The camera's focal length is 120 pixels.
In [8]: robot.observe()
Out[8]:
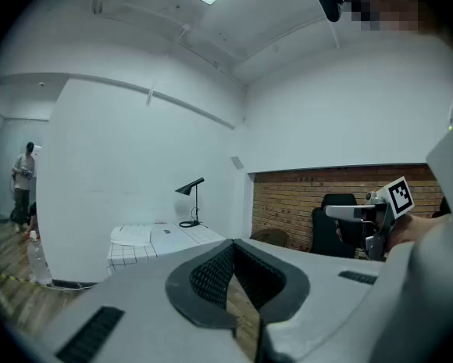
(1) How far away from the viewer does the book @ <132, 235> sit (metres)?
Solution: 0.70 metres.
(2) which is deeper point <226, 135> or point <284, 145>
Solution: Point <226, 135>.
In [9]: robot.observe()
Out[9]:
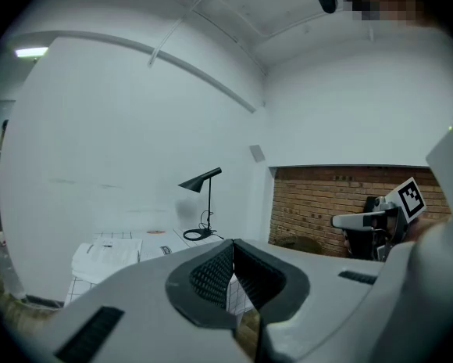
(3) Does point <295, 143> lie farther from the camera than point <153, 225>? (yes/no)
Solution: Yes.
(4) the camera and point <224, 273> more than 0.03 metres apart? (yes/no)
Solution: Yes.
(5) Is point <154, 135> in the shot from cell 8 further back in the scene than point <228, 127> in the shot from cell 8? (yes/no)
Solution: No.
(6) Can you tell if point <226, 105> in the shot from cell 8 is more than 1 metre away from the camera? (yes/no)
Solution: Yes.
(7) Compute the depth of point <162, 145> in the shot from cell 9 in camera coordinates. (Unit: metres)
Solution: 0.79 metres.
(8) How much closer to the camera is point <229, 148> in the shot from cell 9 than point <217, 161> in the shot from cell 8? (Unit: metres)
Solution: 0.45 metres.
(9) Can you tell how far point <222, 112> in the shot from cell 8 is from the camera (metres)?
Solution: 1.65 metres.
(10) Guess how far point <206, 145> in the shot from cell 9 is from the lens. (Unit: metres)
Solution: 1.03 metres.
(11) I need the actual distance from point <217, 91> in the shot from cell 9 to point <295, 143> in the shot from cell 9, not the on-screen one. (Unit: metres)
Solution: 1.03 metres.
